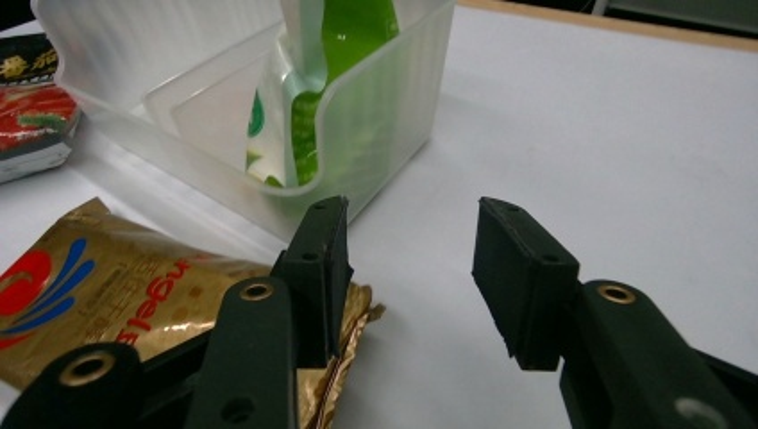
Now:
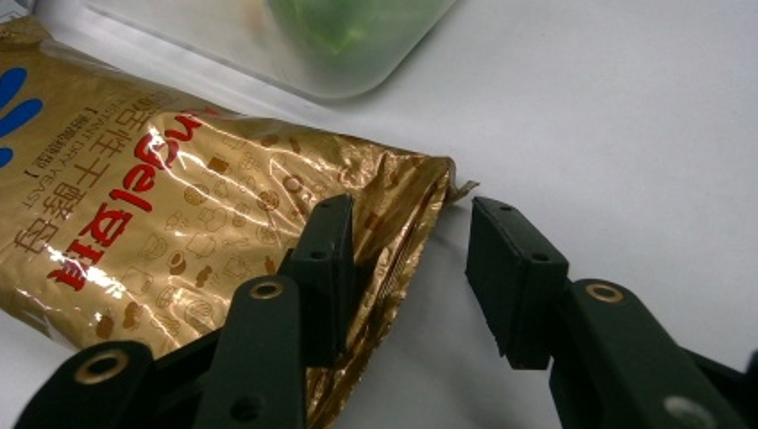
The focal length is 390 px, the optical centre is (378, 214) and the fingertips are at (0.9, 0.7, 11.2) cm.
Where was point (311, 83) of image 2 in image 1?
[282, 226]
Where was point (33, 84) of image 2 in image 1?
[89, 250]
